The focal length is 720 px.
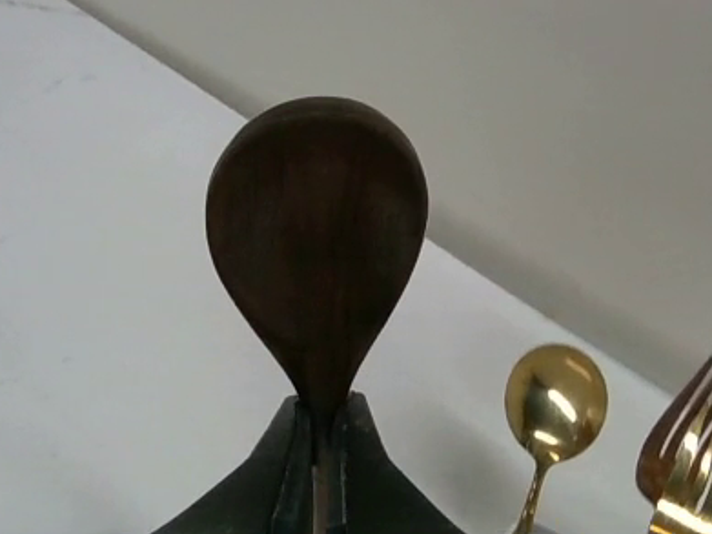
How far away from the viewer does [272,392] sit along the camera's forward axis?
0.38 m

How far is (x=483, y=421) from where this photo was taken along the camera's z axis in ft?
1.24

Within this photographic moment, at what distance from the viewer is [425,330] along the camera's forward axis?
0.41 meters

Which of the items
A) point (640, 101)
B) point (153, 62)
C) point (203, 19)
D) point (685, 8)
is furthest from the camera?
point (153, 62)

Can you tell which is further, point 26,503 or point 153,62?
point 153,62

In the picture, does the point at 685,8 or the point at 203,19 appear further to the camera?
the point at 203,19

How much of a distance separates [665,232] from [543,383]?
0.406 ft

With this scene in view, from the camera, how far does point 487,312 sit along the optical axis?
16.56 inches

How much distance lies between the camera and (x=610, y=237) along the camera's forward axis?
0.38 meters

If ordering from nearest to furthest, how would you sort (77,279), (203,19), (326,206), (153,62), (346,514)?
(346,514) < (326,206) < (77,279) < (203,19) < (153,62)

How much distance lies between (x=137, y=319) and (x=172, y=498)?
0.342 ft

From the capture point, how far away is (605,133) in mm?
341

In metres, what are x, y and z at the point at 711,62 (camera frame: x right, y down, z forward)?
(0.141, -0.081, 0.291)

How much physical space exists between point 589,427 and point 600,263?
0.465ft

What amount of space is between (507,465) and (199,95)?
0.32 m

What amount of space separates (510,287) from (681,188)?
0.13 m

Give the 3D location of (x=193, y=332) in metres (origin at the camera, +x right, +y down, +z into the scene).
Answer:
(-0.089, 0.036, 0.392)

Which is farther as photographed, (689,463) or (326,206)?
(689,463)

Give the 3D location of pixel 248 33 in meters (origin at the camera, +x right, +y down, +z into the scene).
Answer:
(-0.066, -0.143, 0.452)

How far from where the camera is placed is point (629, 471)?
1.215ft

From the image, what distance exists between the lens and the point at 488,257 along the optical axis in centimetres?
44.4

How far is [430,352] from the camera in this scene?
40.1 cm
